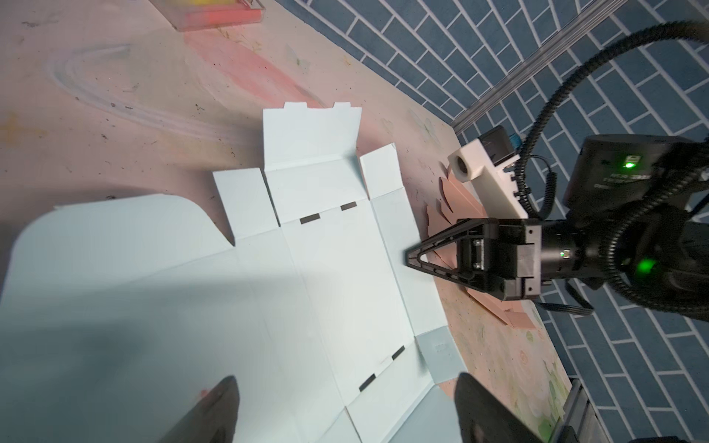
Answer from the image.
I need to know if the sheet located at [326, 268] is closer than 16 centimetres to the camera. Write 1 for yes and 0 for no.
0
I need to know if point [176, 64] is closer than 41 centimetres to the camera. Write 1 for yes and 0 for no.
1
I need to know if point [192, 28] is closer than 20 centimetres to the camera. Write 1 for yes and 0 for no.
0
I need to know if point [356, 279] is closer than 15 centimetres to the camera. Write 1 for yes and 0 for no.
0
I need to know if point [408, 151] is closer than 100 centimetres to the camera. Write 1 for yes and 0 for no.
1
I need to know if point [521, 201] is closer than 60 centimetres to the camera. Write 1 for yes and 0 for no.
1
